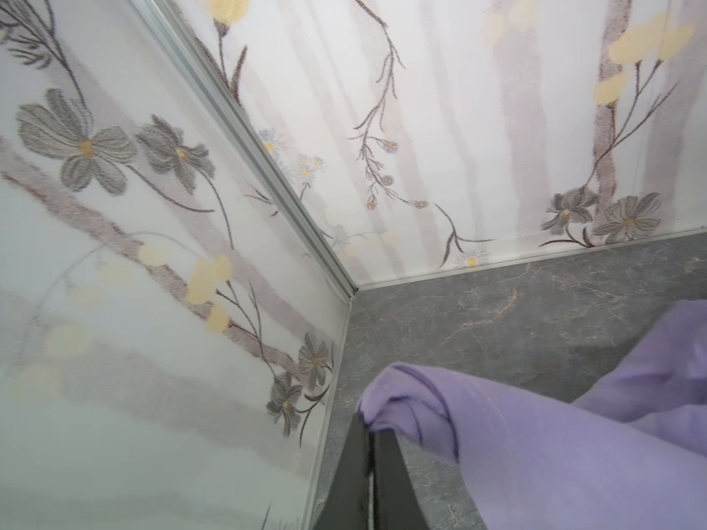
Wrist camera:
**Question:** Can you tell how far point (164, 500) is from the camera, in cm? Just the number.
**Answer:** 34.4

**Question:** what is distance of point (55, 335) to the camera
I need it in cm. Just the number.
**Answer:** 28.4

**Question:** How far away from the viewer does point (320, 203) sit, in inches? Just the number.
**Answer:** 23.8

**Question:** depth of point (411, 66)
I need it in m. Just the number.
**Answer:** 0.409

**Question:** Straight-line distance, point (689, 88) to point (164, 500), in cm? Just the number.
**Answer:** 83.3

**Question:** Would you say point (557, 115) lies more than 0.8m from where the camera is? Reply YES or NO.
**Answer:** NO

